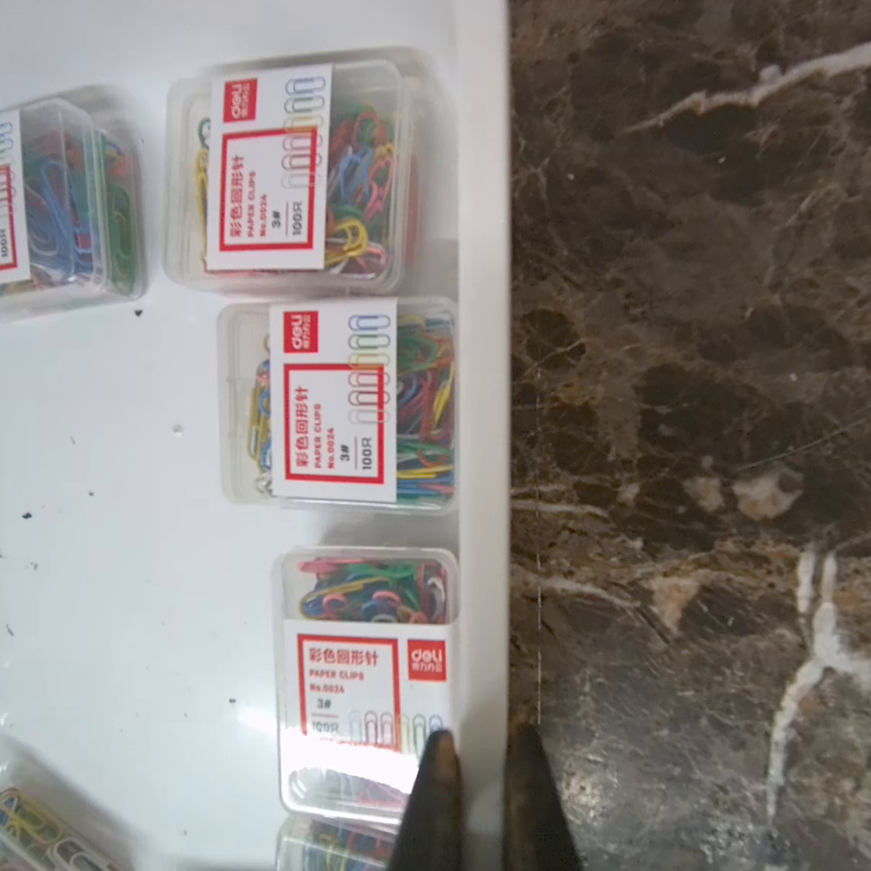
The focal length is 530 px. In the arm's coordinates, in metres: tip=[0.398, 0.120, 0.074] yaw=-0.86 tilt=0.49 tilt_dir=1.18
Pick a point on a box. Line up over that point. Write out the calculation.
Box: pixel (369, 672)
Spot straight below the gripper: (535, 642)
Offset right in the image ≈ -0.038 m
Offset up in the image ≈ 0.001 m
Image right, in the arm's axes = (cos(yaw), sin(yaw)) = (cos(-0.86), sin(-0.86)) = (0.652, -0.758)
Image up, in the arm's axes = (-sin(yaw), cos(yaw)) = (0.758, 0.652)
Move = offset right × image right + offset up × image up = -0.038 × (0.652, -0.758) + 0.001 × (0.758, 0.652) = (-0.024, 0.029) m
Target = tip + move = (0.398, 0.120) + (-0.024, 0.029) = (0.374, 0.149) m
Length of the move = √((-0.024)² + 0.029²) = 0.038 m
Lined up already (within 0.02 m)? 0.038 ≥ 0.02, so no
